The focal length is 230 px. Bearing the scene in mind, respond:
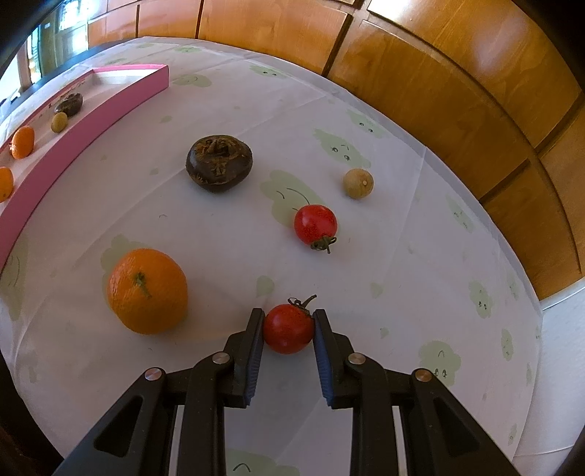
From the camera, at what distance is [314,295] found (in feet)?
0.452

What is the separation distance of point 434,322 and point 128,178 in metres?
0.272

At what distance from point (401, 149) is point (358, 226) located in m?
0.178

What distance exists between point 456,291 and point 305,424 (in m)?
0.190

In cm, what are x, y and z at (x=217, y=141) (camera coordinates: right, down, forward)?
(-4.9, -7.9, 13.6)

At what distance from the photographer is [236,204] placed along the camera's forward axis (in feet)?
0.488

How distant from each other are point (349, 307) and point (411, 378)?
78mm

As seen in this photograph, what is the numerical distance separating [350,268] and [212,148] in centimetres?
12.6

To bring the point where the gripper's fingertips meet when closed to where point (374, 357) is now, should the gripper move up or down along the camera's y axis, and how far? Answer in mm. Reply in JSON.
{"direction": "down", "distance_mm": 31}

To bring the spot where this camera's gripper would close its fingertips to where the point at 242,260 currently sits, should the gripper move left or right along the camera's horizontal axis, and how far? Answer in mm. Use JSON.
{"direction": "left", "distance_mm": 28}

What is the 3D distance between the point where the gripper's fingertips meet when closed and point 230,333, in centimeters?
3.6

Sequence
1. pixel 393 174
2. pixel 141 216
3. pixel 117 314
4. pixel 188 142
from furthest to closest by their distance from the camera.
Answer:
pixel 393 174, pixel 188 142, pixel 141 216, pixel 117 314

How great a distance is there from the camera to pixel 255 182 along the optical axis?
0.528 feet

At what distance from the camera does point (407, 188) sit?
21.9 cm

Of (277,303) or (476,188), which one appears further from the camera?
(476,188)

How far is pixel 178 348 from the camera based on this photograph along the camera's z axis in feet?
0.334

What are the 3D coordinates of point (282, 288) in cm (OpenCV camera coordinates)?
(-0.4, 2.0, 13.4)

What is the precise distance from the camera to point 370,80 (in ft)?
0.928

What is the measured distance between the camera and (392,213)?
192mm

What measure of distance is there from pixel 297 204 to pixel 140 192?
11.6 centimetres

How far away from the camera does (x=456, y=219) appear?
232 millimetres

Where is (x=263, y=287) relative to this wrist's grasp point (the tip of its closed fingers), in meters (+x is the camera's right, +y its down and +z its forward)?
(-0.016, -0.018, 0.002)

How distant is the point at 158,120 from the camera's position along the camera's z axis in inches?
6.33

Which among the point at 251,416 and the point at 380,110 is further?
the point at 380,110

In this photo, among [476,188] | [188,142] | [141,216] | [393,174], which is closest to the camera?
[141,216]

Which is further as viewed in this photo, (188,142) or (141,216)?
(188,142)

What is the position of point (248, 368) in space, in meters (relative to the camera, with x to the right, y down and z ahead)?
(-0.015, 0.041, 0.074)
